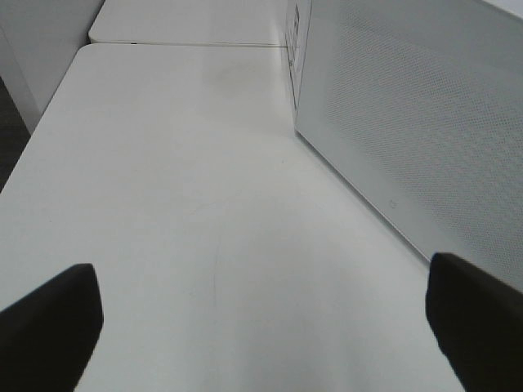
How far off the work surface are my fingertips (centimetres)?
The tips are 25.3 centimetres up.
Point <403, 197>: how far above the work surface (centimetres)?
It's 5.5 centimetres up.
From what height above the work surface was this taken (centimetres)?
It's 36.3 centimetres up.
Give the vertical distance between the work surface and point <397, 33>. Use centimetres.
Its height is 19.8 centimetres.
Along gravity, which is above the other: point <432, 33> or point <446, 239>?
It's point <432, 33>.
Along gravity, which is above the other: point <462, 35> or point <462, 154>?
It's point <462, 35>.
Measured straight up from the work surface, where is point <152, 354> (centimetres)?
Its height is 0.0 centimetres.
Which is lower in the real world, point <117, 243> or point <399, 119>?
Point <117, 243> is lower.
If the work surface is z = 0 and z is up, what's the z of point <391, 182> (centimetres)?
Its height is 5.8 centimetres.
